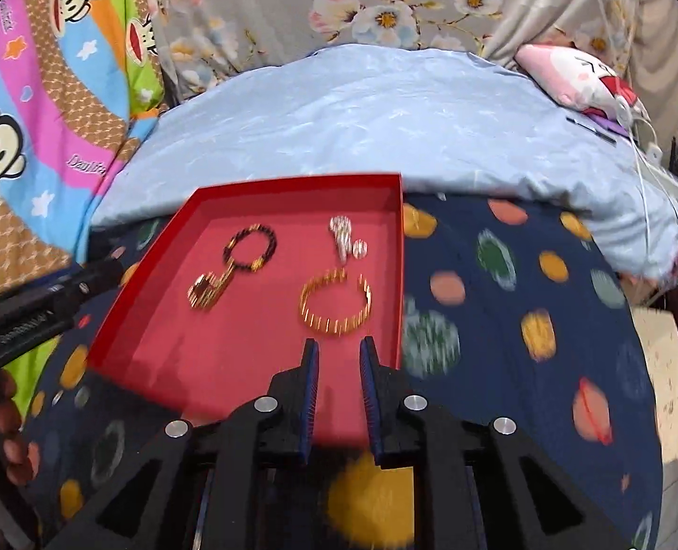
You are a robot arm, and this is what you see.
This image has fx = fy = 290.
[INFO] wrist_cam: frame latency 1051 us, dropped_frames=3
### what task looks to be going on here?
A gripper seems to be picking up or arranging jewelry in a shallow container.

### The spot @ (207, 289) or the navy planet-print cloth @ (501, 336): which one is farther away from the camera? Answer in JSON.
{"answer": "spot @ (207, 289)"}

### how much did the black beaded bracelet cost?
Can't tell from the photo

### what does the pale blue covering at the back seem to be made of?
Soft fabric

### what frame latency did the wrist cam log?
The wrist cam logged a frame latency of 1051 us.

